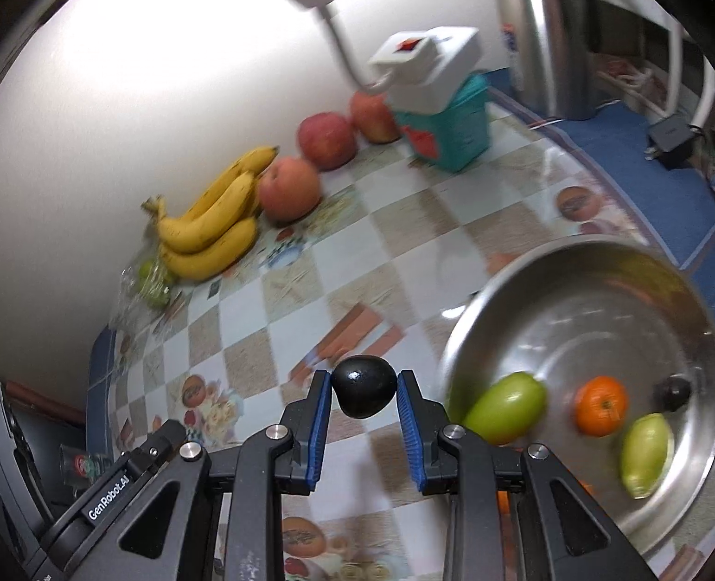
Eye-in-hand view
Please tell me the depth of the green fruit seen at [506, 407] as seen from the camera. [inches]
About 5.1 in

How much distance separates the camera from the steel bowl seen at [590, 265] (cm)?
About 14.9 cm

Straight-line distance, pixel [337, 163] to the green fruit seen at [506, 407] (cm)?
About 30.8 cm

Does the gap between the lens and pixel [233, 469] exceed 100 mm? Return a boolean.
False

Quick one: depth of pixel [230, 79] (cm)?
About 27.3 cm

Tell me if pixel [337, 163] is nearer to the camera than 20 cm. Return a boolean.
False

